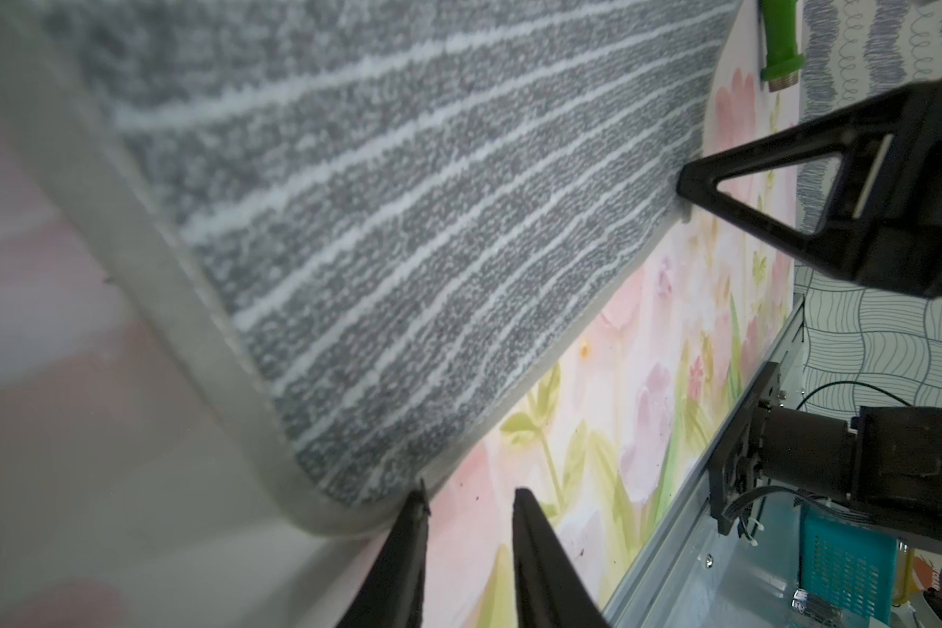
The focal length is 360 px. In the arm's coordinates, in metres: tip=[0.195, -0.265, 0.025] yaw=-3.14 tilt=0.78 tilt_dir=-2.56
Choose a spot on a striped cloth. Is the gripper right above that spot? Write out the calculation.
Striped cloth: at (409, 170)
Spot straight below the gripper: (436, 482)
Gap right in the picture ≈ -0.022 m
Gap up in the picture ≈ 0.078 m
Picture right, in the arm's axes = (cos(yaw), sin(yaw)) = (cos(-3.14), sin(-3.14)) = (-1.000, -0.002)
Picture up, in the arm's axes = (-sin(yaw), cos(yaw)) = (0.002, -1.000)
Move = gap right * picture right + gap up * picture up = -0.022 * (-1.000, -0.002) + 0.078 * (0.002, -1.000) = (0.022, -0.078) m
Target = tip + move = (0.195, -0.265) + (0.022, -0.078) = (0.217, -0.343) m
Distance to move = sqrt(0.022^2 + (-0.078)^2) = 0.081 m
Lined up (within 0.02 m)? 0.081 >= 0.02, so no
